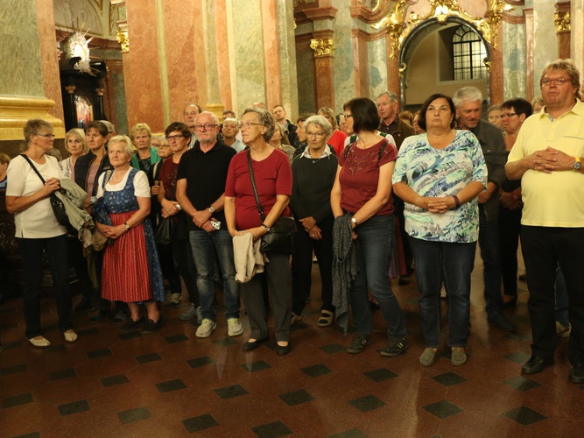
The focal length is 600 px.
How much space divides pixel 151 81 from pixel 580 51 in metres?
6.42

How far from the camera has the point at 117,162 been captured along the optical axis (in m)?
5.01

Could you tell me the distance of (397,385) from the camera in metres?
3.82

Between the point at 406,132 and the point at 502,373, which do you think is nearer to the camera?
the point at 502,373

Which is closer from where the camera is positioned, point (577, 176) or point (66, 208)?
point (577, 176)

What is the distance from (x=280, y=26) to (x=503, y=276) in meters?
8.13

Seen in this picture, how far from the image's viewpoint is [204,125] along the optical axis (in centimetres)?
477

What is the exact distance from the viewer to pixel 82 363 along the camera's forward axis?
4.51 m

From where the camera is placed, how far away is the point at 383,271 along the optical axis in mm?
4226

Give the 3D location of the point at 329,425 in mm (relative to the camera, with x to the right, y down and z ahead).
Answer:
(211, 1153, 3329)

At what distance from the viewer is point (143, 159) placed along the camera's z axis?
619 cm

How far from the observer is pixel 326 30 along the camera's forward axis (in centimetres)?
1688

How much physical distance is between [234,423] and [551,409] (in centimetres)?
180

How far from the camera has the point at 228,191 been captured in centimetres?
460

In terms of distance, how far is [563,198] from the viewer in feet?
11.7

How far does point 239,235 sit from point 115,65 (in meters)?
19.4

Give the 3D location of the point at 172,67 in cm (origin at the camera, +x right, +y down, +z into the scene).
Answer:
(-189, -239, 944)

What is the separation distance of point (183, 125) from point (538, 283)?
10.2 ft

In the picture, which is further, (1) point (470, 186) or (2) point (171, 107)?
(2) point (171, 107)

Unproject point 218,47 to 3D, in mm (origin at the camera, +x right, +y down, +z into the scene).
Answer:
(-1449, -3372, 11744)

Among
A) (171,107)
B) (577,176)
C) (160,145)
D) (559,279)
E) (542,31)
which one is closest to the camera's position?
(577,176)

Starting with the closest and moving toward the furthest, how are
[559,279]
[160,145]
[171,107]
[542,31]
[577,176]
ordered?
1. [577,176]
2. [559,279]
3. [160,145]
4. [171,107]
5. [542,31]

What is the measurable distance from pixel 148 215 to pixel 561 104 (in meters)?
3.32
